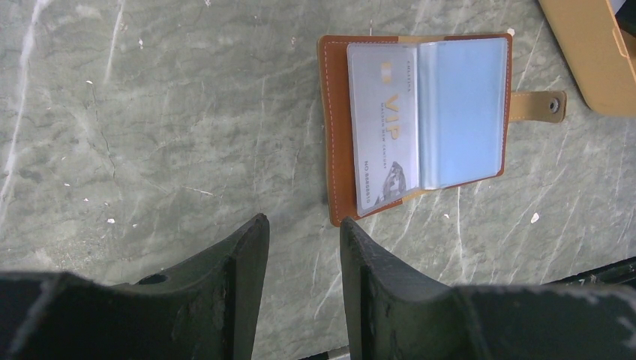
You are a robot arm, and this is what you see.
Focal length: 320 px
estimated depth of the card holder at 539,105 (inches)	8.9
the silvery-white credit card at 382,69 forward separation from the jaw tips along the gripper's pointing direction (inches)	3.2
